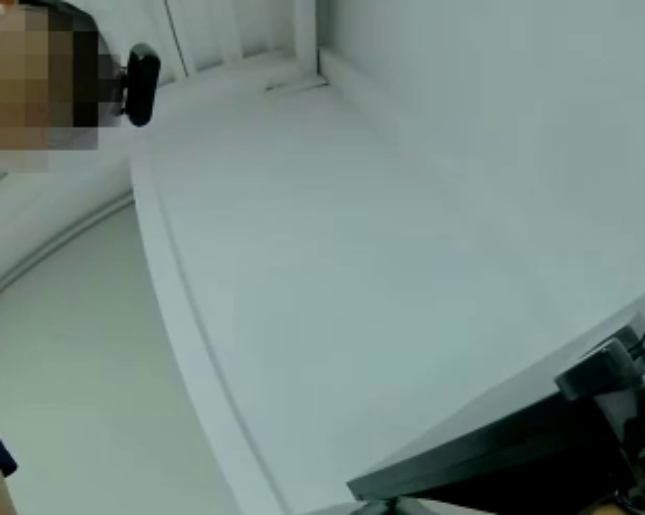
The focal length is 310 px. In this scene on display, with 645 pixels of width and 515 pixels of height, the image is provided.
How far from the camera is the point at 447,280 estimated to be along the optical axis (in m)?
0.96

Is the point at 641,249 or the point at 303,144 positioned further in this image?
the point at 303,144

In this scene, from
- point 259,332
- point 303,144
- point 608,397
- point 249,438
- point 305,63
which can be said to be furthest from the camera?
point 305,63

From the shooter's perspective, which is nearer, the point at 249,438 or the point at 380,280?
the point at 249,438

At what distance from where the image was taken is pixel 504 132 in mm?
836

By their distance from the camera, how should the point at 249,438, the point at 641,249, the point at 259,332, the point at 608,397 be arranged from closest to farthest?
the point at 608,397, the point at 641,249, the point at 249,438, the point at 259,332

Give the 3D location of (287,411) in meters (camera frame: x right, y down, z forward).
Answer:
(-0.110, 0.403, 0.791)

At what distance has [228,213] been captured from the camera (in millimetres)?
1245

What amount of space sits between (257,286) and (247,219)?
0.30 m

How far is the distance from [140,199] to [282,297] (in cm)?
83.8

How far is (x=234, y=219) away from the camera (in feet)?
4.01

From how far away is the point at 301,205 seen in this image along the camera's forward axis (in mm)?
1224

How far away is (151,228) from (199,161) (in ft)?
1.27

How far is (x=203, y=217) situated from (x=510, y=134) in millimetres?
1073

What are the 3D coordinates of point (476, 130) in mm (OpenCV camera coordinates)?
(458, -426, 936)

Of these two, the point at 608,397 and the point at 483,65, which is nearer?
the point at 608,397

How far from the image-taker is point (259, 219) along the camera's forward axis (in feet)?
3.96

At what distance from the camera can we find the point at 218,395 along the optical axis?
83.1cm

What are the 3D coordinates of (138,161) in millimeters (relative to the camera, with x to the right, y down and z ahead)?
(-880, -486, 1536)

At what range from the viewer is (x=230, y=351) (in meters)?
0.92

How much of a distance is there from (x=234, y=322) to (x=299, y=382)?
0.28 m

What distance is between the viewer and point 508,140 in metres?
0.83

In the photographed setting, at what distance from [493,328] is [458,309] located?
0.13 m
